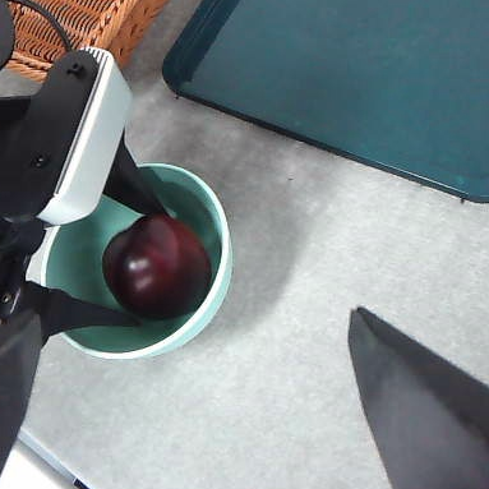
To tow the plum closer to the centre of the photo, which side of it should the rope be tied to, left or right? right
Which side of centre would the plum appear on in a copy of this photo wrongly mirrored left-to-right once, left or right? right
